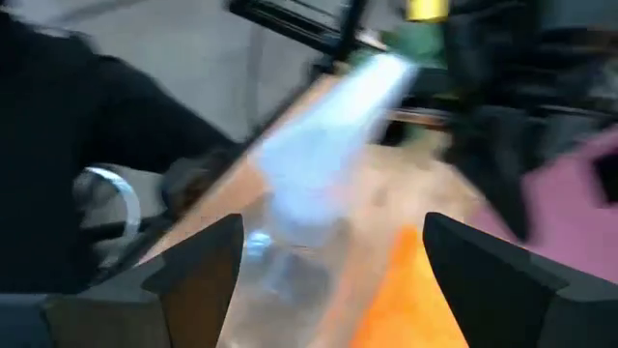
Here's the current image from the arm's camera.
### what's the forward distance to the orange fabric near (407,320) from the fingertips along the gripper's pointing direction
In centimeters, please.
13.8 centimeters

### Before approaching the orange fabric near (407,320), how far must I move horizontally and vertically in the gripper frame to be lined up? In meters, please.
0.086 meters to the right, 0.183 meters down

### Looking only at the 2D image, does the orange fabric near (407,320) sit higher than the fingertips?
no

